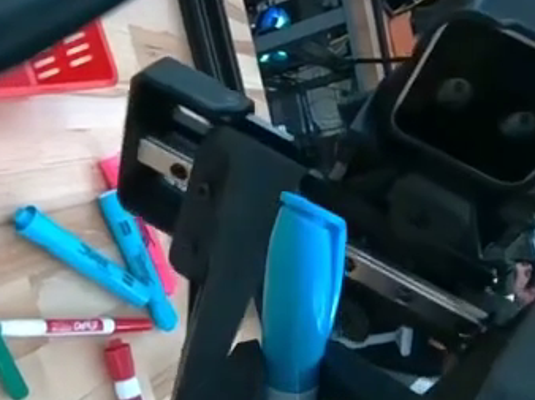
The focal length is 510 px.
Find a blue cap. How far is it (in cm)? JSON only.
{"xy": [304, 266], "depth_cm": 8.8}
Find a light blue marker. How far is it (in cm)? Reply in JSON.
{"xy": [140, 258], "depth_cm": 38.8}
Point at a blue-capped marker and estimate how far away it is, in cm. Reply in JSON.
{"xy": [34, 225], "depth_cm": 30.3}
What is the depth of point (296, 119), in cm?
276.6
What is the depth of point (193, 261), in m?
0.16
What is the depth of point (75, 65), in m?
0.33
